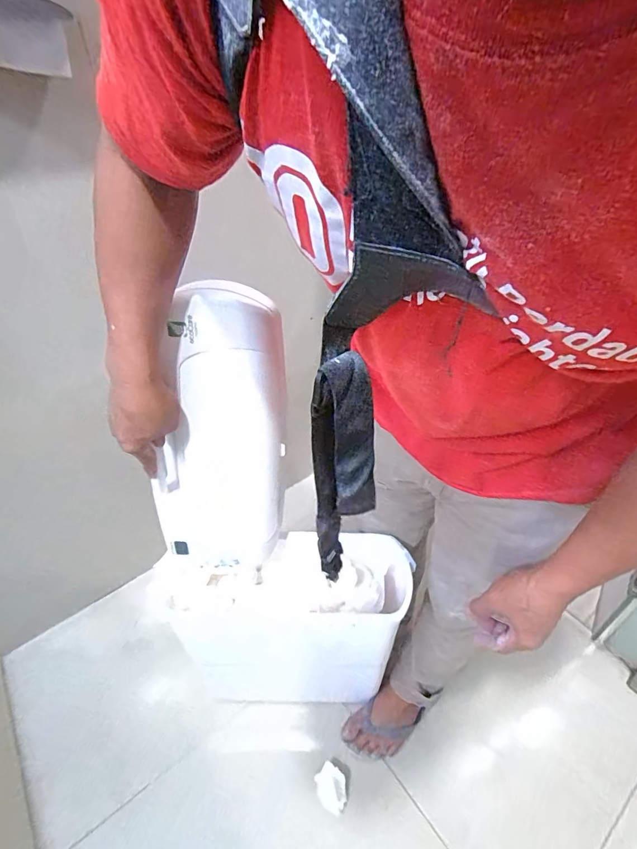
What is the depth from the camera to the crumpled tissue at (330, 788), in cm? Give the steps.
Edge pixels: (326, 760), (337, 816)
Actual span across the view ≈ 11.3 cm
Span in pixels = √((337 − 326)² + (816 − 760)²) = 57 px
Focal length ≈ 420 px
Distance from the camera = focal length × actual span ÷ span in pixels = 420 × 11.3 ÷ 57 = 83.3 cm
